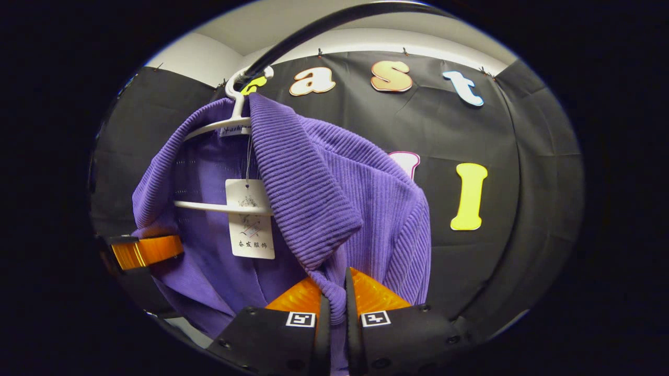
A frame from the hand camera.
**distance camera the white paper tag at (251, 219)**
About 13.7 centimetres

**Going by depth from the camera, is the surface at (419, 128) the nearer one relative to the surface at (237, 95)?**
No

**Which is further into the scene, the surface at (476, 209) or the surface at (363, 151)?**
The surface at (476, 209)

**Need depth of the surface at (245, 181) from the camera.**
About 13.3 centimetres

